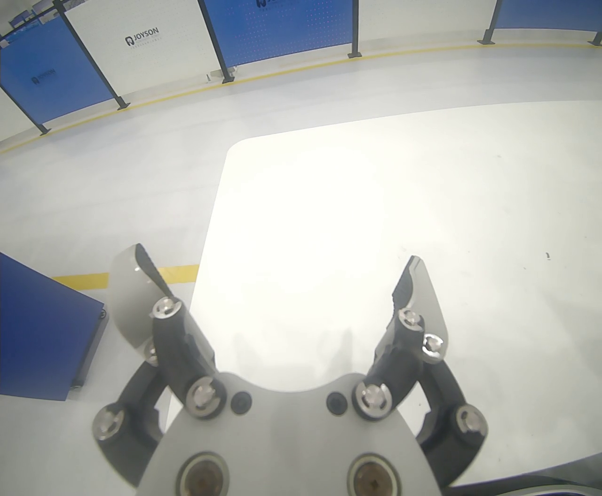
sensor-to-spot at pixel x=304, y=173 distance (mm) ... 434
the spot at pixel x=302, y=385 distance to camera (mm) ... 239
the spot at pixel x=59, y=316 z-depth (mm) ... 849
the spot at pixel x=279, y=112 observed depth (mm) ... 2014
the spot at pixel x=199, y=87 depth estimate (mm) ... 2762
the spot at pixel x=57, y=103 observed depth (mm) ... 2758
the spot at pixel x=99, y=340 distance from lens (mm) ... 1013
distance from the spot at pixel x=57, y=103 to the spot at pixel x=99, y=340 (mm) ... 3763
